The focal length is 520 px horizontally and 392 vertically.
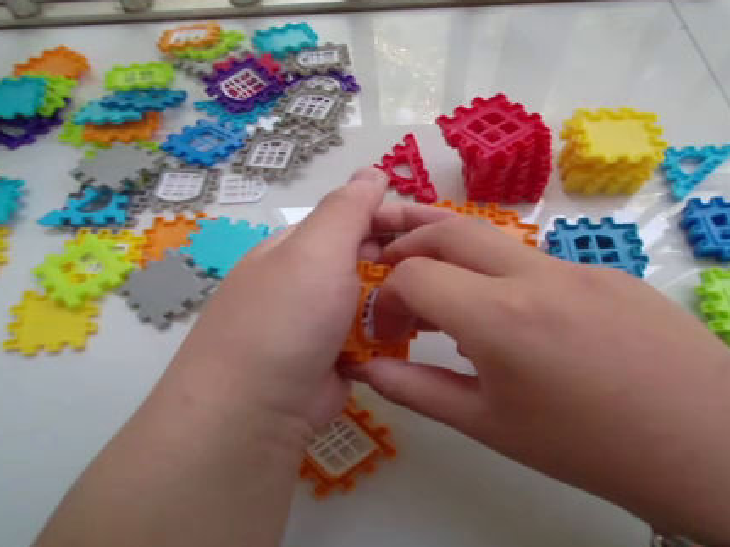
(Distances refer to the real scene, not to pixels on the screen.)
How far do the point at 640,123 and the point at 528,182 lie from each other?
87mm

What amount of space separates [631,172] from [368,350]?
234mm

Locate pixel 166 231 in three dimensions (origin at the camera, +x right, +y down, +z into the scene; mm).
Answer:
(-128, -37, 350)

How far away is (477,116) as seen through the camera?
30.0cm

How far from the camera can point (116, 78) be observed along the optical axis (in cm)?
41.9

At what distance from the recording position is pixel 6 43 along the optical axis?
481mm

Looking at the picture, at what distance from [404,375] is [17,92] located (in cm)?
41.1

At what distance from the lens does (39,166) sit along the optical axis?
39.8 centimetres

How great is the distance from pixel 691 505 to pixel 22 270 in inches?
15.07

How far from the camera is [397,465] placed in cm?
27.3

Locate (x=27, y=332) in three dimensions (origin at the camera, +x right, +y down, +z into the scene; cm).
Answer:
(-20.0, 4.6, 32.7)

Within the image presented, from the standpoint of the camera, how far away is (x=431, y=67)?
7460 mm

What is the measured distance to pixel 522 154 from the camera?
29.1 cm

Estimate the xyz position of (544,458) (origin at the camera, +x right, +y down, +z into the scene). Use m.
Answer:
(0.056, 0.076, 0.163)

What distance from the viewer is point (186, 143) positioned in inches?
15.08

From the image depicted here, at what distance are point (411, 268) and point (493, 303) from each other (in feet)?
0.133

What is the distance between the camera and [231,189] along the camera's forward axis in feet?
1.206
